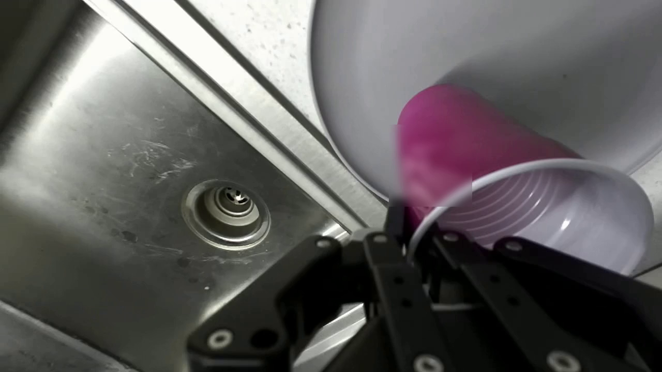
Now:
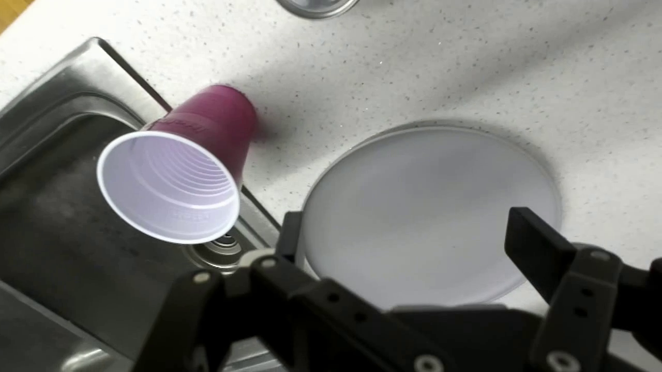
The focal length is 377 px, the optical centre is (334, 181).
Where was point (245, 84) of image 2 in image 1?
out of view
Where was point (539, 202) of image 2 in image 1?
out of view
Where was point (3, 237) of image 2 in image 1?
out of view
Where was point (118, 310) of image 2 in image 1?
[119, 313]
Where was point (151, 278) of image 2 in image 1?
[156, 269]
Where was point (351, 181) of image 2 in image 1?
out of view
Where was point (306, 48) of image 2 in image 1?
out of view
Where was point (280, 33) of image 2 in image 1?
out of view
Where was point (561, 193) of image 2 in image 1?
out of view
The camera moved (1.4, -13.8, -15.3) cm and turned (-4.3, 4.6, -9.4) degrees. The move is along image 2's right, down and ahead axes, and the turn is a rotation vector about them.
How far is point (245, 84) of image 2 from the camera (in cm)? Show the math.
Same point in image 1: out of view, so can't triangulate
Depth ≈ 32.7 cm
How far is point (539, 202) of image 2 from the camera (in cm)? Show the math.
Same point in image 1: out of view, so can't triangulate
Depth ≈ 37.0 cm
